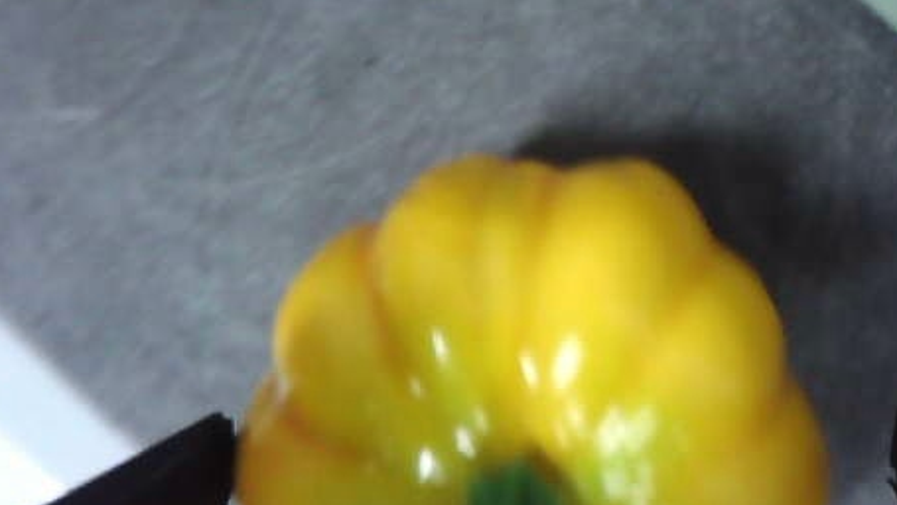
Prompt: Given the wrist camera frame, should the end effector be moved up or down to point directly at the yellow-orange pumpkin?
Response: Up.

